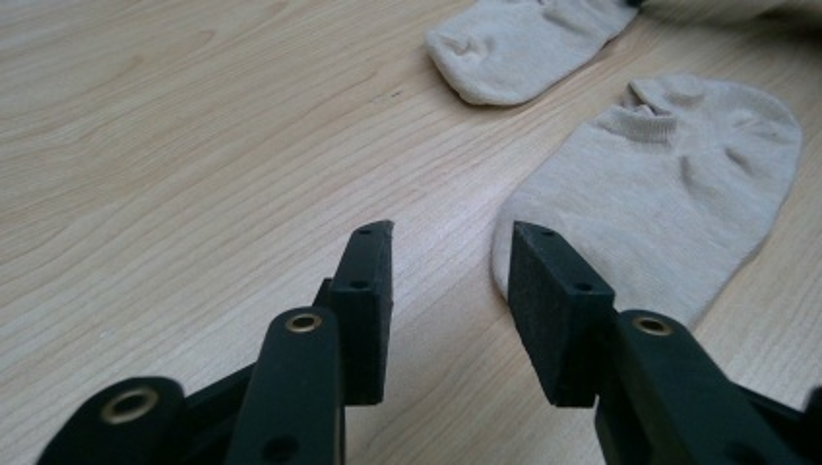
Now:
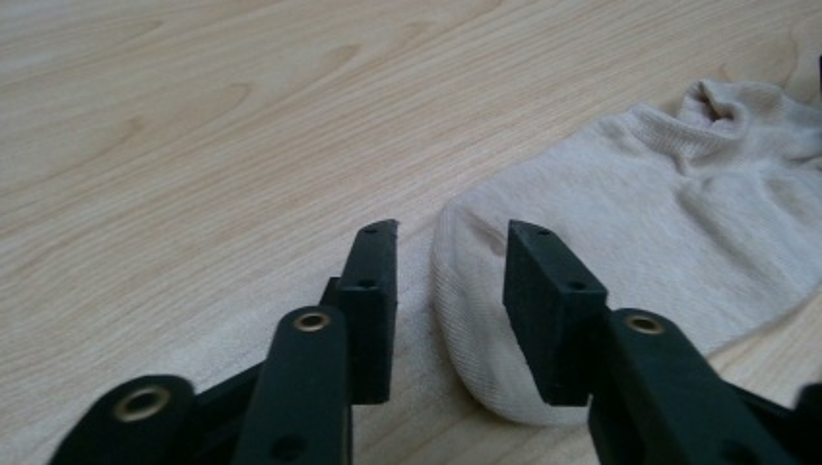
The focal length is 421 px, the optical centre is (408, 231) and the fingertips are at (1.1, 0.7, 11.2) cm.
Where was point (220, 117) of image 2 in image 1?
[195, 50]
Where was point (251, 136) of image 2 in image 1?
[218, 58]
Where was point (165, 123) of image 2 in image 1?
[158, 56]
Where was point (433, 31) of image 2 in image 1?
out of view
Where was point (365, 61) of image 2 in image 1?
[292, 10]
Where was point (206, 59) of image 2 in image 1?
[179, 18]
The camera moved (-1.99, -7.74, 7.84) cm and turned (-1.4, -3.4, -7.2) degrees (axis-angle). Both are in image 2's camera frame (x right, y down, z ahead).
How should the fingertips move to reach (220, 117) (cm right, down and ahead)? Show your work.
Same point in image 1: (195, 50)
Lens distortion: small
Corrected for the turn = (195, 50) rotated by (1.4, 3.4, 7.2) degrees = (248, 19)
Shift in y = 19 - 117 = -98 px
Pixels from centre = 19 - 231 = -212 px
Depth = (focal length * move down - pixels from centre * move ahead) / shift = (421 * (-7.74) - (-212) * 7.84) / (-98) = (-3258.54 - (-1662.08)) / (-98) = -1596.46 / (-98) = 16.3 cm
Right of the camera = (x - centre x) * depth / focal length = (220 - 408) * 16.3 / 421 = -7.3 cm
Down from the camera = (y - centre y) * depth / focal length = (117 - 231) * 16.3 / 421 = -4.4 cm
Offset = (right, down, depth) - fingertips = (-7.3, -4.4, 16.3) - (1.1, 0.7, 11.2) = (-8.4, -5.1, 5.1) cm
If I closed now, would that point be between the fingertips? no
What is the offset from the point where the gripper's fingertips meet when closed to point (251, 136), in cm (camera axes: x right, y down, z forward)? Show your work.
Same point in image 1: (218, 58)
Lens distortion: small
Corrected for the turn = (218, 58) rotated by (1.4, 3.4, 7.2) degrees = (269, 29)
Shift in y = 29 - 136 = -107 px
Pixels from centre = 29 - 231 = -202 px
Depth = (focal length * move down - pixels from centre * move ahead) / shift = (421 * (-7.74) - (-202) * 7.84) / (-107) = (-3258.54 - (-1583.68)) / (-107) = -1674.86 / (-107) = 15.7 cm
Right of the camera = (x - centre x) * depth / focal length = (251 - 408) * 15.7 / 421 = -5.9 cm
Down from the camera = (y - centre y) * depth / focal length = (136 - 231) * 15.7 / 421 = -3.5 cm
Offset = (right, down, depth) - fingertips = (-5.9, -3.5, 15.7) - (1.1, 0.7, 11.2) = (-7.0, -4.2, 4.5) cm
If I closed now, would that point be between the fingertips? no
